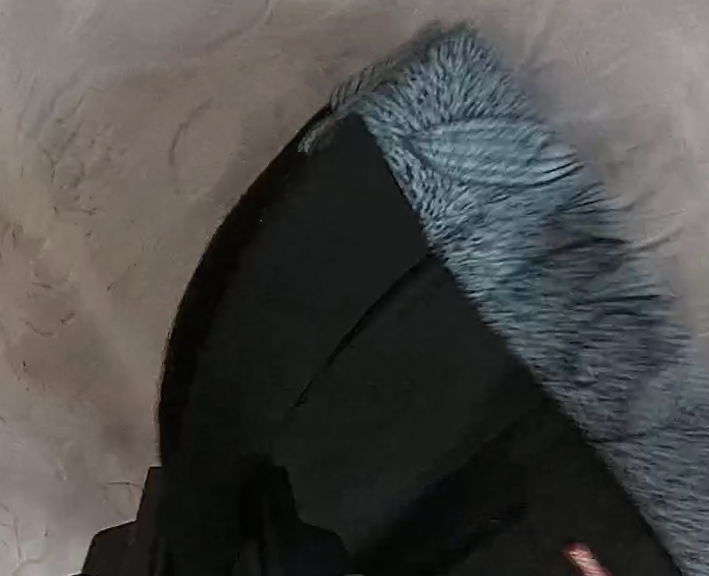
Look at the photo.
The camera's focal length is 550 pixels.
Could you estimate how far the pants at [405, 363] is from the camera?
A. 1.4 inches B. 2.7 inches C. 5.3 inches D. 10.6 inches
C.

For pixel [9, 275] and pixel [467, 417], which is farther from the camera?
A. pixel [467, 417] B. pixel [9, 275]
B.

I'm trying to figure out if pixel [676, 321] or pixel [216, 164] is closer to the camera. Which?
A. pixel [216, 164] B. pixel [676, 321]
B.

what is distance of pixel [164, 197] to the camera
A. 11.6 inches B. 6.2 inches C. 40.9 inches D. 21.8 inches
B.

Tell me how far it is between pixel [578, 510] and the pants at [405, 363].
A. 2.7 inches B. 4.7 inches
A.

